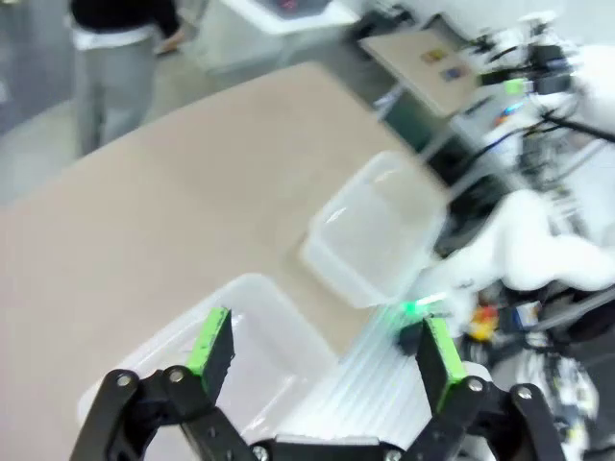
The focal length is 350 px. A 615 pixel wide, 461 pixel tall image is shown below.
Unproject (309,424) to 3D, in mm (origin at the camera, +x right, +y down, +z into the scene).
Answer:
(4, 391, 651)

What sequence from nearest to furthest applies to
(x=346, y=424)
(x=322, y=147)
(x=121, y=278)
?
(x=121, y=278)
(x=346, y=424)
(x=322, y=147)

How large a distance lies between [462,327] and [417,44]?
1.897m

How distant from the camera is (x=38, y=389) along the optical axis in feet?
1.174

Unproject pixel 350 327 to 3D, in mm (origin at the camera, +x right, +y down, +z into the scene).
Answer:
(80, 172, 638)

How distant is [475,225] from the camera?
6.907ft

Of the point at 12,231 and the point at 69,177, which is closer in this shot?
the point at 12,231

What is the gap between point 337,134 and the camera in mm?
874

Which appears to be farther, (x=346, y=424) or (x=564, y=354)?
(x=564, y=354)

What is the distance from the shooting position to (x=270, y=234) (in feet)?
2.142

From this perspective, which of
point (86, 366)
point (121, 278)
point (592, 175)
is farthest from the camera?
point (592, 175)

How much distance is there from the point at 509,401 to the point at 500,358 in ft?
3.478

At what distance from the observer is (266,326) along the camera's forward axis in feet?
1.854

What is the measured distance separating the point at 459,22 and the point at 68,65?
3265mm

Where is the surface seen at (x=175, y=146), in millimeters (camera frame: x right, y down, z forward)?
(-266, -179, 650)

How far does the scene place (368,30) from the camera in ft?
9.665

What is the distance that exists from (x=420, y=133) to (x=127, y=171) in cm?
208.0

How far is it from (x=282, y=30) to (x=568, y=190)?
165.5cm

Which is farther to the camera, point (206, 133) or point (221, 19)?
point (221, 19)

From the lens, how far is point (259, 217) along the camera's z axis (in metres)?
0.661

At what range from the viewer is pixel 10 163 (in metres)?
1.214

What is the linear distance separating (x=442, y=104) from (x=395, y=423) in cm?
156.8

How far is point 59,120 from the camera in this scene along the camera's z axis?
4.680 ft
